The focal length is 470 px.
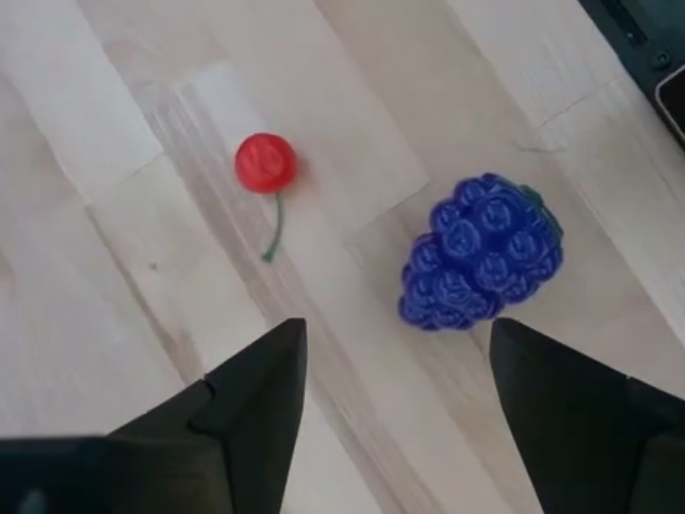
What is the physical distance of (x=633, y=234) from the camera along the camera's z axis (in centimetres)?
18.6

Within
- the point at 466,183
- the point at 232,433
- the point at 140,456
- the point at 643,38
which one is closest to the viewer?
the point at 140,456

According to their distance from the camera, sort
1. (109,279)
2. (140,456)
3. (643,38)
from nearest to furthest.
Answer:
(140,456), (643,38), (109,279)

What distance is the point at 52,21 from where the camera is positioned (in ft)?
0.762

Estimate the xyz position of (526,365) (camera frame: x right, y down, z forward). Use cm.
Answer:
(3.4, 2.0, 8.6)

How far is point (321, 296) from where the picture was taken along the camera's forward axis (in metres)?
0.205

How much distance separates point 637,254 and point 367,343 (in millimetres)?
116

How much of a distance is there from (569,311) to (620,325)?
21 mm

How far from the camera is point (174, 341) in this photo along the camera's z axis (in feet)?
0.704

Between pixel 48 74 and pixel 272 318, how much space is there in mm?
162

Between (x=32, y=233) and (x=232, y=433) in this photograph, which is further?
(x=32, y=233)

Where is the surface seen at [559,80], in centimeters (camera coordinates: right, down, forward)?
(9.1, -7.4, 19.4)

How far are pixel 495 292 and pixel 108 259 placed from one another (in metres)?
0.174

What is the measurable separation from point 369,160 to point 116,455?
180mm

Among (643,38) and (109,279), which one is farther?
(109,279)

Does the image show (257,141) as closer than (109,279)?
Yes

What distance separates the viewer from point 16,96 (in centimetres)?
23.4

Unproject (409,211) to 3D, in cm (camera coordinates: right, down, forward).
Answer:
(2.9, -2.0, 20.1)

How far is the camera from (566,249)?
19.0 cm

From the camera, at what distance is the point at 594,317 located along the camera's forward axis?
186 millimetres

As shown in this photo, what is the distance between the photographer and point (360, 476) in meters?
0.198

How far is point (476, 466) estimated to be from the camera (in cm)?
19.1

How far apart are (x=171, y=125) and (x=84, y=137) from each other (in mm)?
44
